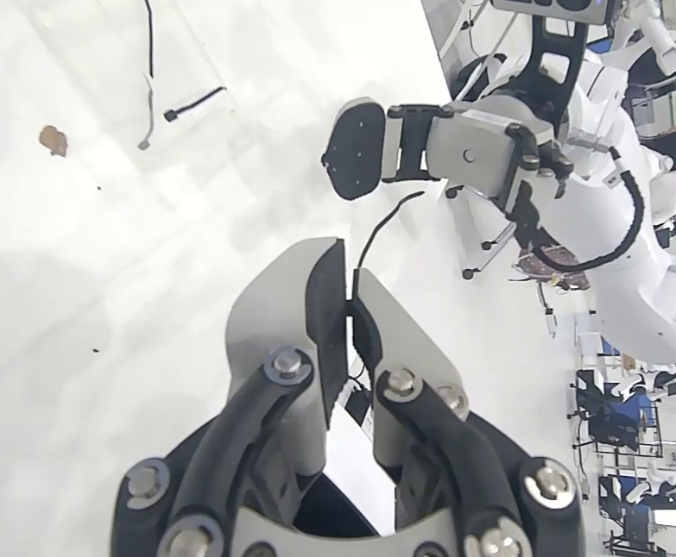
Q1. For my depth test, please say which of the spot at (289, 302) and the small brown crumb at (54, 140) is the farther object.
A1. The small brown crumb at (54, 140)

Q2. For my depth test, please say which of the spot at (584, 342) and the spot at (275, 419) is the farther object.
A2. The spot at (584, 342)

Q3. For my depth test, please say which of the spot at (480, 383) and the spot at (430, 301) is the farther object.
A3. The spot at (480, 383)

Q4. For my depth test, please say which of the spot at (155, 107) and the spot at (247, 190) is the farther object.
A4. The spot at (247, 190)

